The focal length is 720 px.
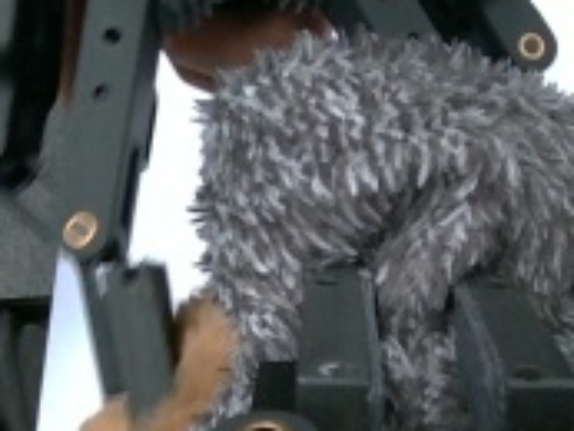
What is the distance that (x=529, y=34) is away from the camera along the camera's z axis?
143 millimetres

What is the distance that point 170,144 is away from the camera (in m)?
0.476

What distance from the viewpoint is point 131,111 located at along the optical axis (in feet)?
0.446

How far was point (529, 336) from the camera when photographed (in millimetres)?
81

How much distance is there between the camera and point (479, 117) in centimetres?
10.4

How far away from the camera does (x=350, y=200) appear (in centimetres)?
9.8

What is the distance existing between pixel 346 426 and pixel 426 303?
2.8 centimetres

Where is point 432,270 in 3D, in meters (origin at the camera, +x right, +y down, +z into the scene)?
(0.020, 0.007, 0.096)

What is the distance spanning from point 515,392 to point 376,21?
0.278 feet

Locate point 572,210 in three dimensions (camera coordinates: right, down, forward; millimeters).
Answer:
(40, -1, 98)

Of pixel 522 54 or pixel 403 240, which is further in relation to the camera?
pixel 522 54

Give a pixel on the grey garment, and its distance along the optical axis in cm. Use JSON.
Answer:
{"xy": [413, 419], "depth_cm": 8.8}

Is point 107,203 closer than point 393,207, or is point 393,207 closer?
point 393,207

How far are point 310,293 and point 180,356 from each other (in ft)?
0.143

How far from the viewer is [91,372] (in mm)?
387

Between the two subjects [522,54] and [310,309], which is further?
[522,54]

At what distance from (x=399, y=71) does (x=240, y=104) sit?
0.083 ft

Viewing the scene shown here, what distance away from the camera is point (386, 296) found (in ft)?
0.322
